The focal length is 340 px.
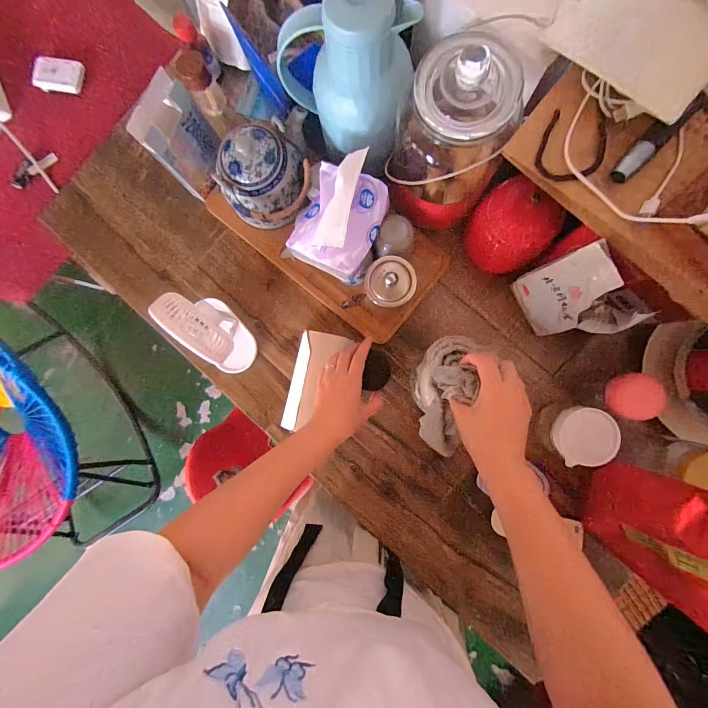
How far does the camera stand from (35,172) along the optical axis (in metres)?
0.746

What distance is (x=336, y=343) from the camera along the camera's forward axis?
0.568m

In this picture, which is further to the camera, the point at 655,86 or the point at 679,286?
the point at 679,286

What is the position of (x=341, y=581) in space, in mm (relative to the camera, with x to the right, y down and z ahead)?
(-16, 301, 449)

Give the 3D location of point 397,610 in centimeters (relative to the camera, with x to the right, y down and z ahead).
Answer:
(5.2, 31.0, 40.9)

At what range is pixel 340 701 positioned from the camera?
21.7cm

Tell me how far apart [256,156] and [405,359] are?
38.7cm

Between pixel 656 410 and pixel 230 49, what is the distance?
2.888ft

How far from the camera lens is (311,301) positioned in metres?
0.598

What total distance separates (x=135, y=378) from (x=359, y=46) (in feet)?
4.861

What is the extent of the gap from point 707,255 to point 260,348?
0.597 meters

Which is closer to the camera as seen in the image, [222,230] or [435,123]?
[435,123]

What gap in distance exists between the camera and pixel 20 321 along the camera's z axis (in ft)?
3.970

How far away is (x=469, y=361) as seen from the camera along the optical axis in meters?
0.398

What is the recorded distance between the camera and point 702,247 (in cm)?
33.8

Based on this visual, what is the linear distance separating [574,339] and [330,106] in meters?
0.511

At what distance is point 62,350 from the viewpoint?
4.474 feet

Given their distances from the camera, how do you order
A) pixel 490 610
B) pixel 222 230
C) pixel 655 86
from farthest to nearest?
pixel 222 230 > pixel 490 610 > pixel 655 86

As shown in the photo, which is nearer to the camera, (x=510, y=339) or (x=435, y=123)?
(x=435, y=123)

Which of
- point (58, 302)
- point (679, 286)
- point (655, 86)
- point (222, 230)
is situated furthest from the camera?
point (58, 302)

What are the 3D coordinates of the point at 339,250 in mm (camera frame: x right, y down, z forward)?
(-19, -138, 454)

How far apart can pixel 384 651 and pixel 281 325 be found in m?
0.472

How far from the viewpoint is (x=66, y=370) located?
1.389 meters
